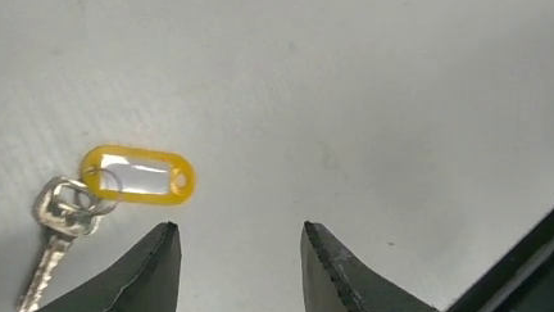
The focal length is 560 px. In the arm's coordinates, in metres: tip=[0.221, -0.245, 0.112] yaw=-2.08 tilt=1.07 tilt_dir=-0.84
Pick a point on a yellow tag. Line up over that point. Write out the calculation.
Yellow tag: pixel (136, 175)
Spot straight below the gripper: (126, 231)
Error right in the picture: about 0.003 m
Error up in the picture: about 0.023 m
Picture right, in the arm's axes = (cos(yaw), sin(yaw)) = (cos(-2.08), sin(-2.08)) = (-0.487, -0.873)
Picture up, in the arm's axes = (-sin(yaw), cos(yaw)) = (0.873, -0.487)
Move = error right * picture right + error up * picture up = 0.003 * (-0.487, -0.873) + 0.023 * (0.873, -0.487) = (0.019, -0.014) m
Goal = tip + move = (0.221, -0.245) + (0.019, -0.014) = (0.240, -0.259) m
Distance to move = sqrt(0.019^2 + (-0.014)^2) = 0.024 m
Lined up to begin with (within 0.02 m)? 0.024 >= 0.02, so no
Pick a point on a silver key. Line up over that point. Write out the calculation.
Silver key: pixel (53, 242)
Spot straight below the gripper: (126, 231)
Error right in the picture: about -0.030 m
Error up in the picture: about -0.004 m
Picture right, in the arm's axes = (cos(yaw), sin(yaw)) = (cos(-2.08), sin(-2.08)) = (-0.487, -0.873)
Picture up, in the arm's axes = (-sin(yaw), cos(yaw)) = (0.873, -0.487)
Move = error right * picture right + error up * picture up = -0.030 * (-0.487, -0.873) + (-0.004) * (0.873, -0.487) = (0.011, 0.028) m
Goal = tip + move = (0.221, -0.245) + (0.011, 0.028) = (0.232, -0.217) m
Distance to move = sqrt(0.011^2 + 0.028^2) = 0.030 m
Lined up to begin with (within 0.02 m)? 0.030 >= 0.02, so no
